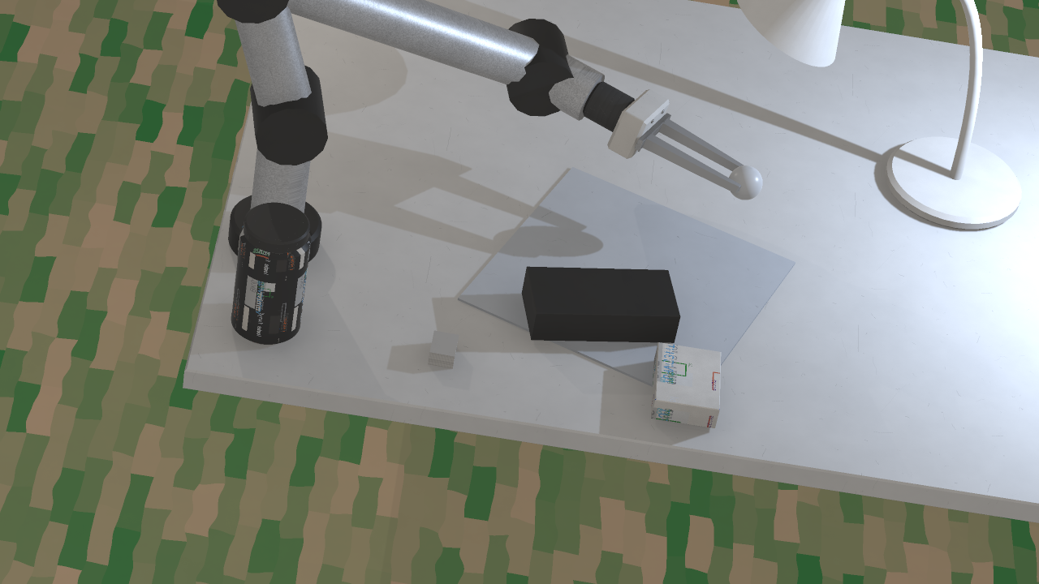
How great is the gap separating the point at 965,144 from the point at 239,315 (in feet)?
2.914

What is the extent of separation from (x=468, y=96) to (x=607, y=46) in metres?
0.212

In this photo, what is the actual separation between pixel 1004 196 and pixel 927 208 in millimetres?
101

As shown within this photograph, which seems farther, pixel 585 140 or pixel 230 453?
pixel 230 453

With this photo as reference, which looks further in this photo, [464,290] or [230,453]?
[230,453]

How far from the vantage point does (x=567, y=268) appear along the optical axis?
310.7cm

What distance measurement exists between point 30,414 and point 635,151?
3.341ft

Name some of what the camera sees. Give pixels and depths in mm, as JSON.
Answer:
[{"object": "jar", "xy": [271, 273], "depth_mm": 2939}, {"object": "box", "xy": [600, 305], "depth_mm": 3069}]

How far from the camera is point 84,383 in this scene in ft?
12.575

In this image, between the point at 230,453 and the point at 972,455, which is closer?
the point at 972,455

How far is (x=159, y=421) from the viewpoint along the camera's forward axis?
3.799m

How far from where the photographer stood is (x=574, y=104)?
3.179 m

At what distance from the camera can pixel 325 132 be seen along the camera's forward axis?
9.816 ft

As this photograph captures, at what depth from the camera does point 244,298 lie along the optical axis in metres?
2.972

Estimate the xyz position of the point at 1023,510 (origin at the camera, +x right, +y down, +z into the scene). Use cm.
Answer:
(51.9, 22.5, 300.0)

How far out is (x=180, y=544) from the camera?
11.932 ft

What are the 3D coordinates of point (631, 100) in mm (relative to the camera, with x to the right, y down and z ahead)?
(122, -208, 3180)

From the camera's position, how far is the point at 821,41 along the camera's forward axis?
3.164 meters
